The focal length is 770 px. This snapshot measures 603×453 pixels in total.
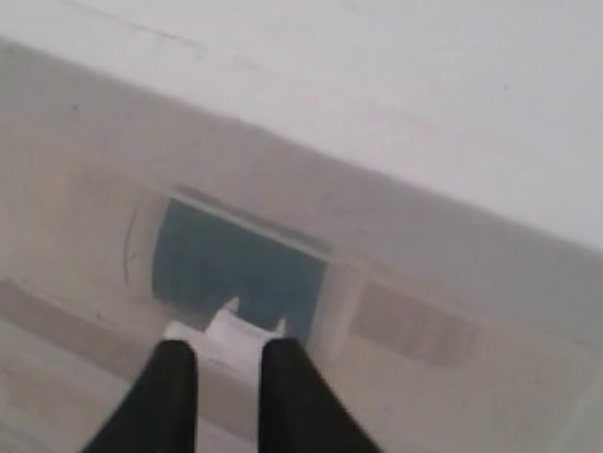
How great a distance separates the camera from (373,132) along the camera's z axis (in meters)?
0.13

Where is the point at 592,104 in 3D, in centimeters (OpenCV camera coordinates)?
(5.6, -2.4, 15.3)

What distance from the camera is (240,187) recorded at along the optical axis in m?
0.13

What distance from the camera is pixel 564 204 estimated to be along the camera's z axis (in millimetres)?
120

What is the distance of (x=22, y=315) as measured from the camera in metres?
0.20

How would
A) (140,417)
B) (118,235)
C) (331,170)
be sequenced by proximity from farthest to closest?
1. (118,235)
2. (331,170)
3. (140,417)

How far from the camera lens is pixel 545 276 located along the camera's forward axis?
11.8 cm

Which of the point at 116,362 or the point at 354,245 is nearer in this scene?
the point at 354,245

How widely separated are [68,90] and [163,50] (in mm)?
19

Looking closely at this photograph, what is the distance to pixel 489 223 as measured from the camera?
11.7 centimetres

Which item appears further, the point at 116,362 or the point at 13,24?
the point at 116,362

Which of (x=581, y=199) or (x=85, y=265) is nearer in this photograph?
(x=581, y=199)

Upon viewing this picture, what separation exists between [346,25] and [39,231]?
8.7 centimetres

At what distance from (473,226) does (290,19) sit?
72 mm

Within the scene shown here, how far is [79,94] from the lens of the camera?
0.443 feet

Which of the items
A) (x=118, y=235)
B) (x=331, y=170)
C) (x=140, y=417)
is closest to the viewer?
(x=140, y=417)

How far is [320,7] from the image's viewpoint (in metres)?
0.17

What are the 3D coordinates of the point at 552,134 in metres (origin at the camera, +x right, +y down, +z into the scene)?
(0.045, -0.017, 0.143)

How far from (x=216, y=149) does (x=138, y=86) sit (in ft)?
0.06

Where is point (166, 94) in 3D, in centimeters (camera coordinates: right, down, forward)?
(-2.3, -2.2, 12.9)

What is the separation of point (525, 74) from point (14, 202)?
11.8 centimetres

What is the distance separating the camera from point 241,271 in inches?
6.10
